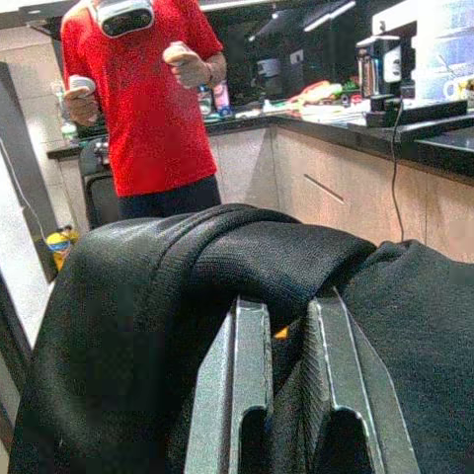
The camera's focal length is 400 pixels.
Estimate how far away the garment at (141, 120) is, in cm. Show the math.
Real span: about 43.0 cm
Opposite edges: (141, 31), (141, 194)
Span in the image = 194 - 31 = 163 px
Depth = focal length * real span / span in the image = 400 * 43.0 / 163 = 105.5 cm
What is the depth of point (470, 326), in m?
0.095
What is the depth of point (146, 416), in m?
0.098
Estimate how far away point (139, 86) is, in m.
1.074
